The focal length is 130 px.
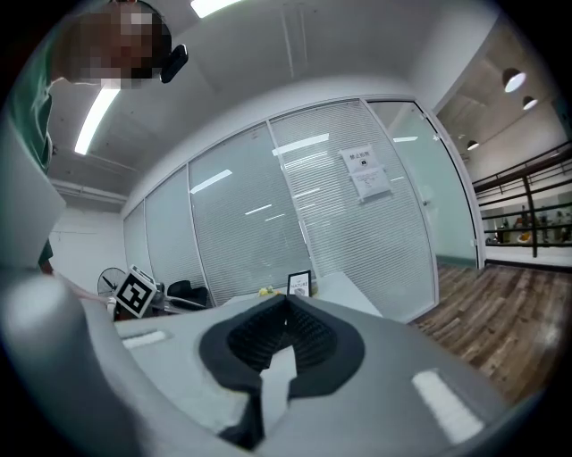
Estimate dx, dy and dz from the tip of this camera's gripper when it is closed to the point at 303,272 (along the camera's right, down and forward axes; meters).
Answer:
(0.113, 0.231, 0.728)

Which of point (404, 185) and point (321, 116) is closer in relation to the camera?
point (404, 185)

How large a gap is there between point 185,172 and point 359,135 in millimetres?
2039

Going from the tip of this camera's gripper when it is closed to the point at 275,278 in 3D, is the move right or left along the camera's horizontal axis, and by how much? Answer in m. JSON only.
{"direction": "left", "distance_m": 0.091}

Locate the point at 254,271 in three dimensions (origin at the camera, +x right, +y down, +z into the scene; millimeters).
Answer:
(-295, 392, 1168)

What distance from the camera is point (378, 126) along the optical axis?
1.047 metres

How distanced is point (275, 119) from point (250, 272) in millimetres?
1616

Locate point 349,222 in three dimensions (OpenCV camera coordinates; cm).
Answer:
(52.3, -4.8, 106.0)

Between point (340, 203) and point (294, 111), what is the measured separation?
1139 mm

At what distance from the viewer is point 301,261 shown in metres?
1.106

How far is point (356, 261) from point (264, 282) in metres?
0.815

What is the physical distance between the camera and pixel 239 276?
3.899ft

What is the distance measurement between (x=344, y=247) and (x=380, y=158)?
0.911 m

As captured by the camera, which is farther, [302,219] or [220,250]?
[220,250]

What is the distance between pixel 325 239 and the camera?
1.085 m

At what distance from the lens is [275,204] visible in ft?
3.827

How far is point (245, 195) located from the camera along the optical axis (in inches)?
48.08

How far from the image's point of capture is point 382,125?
103.3cm

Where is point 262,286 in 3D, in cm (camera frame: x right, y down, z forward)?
(-22.2, 52.8, 114.8)

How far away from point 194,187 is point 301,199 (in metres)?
1.233

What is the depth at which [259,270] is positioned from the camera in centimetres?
116.0

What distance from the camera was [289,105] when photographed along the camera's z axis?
1.224 meters

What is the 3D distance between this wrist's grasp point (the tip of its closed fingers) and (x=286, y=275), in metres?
1.073

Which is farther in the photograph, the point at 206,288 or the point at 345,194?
the point at 206,288

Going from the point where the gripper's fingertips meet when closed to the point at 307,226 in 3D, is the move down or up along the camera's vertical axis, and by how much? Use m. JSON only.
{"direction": "up", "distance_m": 0.071}

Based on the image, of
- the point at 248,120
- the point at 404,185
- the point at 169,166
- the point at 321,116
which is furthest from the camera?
the point at 169,166

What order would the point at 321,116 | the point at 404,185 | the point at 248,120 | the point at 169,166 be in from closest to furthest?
1. the point at 404,185
2. the point at 321,116
3. the point at 248,120
4. the point at 169,166
